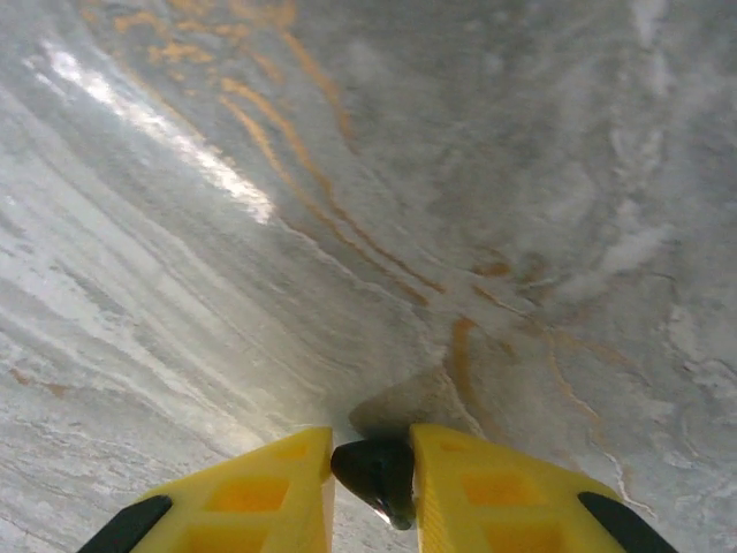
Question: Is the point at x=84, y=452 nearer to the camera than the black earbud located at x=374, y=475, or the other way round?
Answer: The black earbud located at x=374, y=475

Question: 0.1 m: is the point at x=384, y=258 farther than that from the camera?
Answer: No

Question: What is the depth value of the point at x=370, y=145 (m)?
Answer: Around 0.060 m

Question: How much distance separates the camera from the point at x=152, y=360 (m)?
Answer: Around 0.088 m

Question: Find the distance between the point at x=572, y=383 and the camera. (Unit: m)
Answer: Around 0.080 m

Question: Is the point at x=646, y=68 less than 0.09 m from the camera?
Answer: Yes

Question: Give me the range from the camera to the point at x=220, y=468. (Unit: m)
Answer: Around 0.072 m

